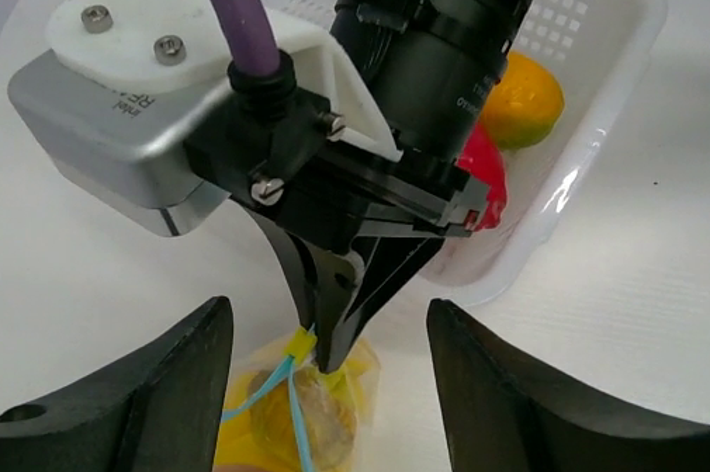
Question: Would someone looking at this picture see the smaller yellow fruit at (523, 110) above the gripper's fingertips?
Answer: Yes

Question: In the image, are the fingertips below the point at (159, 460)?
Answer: No

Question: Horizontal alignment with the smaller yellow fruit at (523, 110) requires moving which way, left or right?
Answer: Right

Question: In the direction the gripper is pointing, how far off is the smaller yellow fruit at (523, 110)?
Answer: 224 mm

